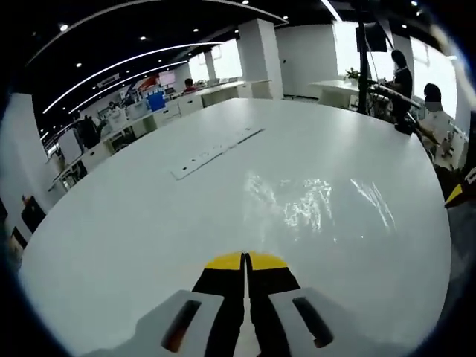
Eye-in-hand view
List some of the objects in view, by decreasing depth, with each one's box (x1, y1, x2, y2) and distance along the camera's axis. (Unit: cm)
1. white desk: [187, 80, 272, 107], 334.0 cm
2. green potted plant: [344, 68, 360, 86], 192.8 cm
3. blue box: [147, 91, 165, 112], 172.1 cm
4. white desk: [309, 80, 359, 109], 157.8 cm

